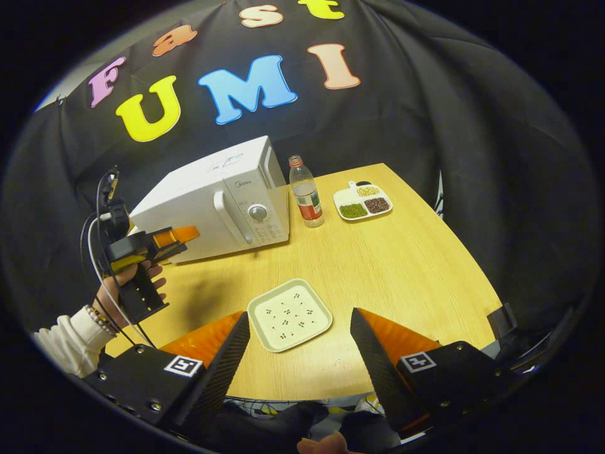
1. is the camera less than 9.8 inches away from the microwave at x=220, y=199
No.
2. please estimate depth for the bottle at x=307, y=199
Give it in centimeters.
Around 49.0 centimeters.
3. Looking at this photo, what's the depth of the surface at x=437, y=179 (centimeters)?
Close to 78.0 centimeters.
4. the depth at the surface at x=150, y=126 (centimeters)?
Somewhere near 53.5 centimeters.
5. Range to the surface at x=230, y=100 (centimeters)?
Around 55.7 centimeters.
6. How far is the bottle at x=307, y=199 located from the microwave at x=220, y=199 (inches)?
Roughly 8.1 inches in a straight line.
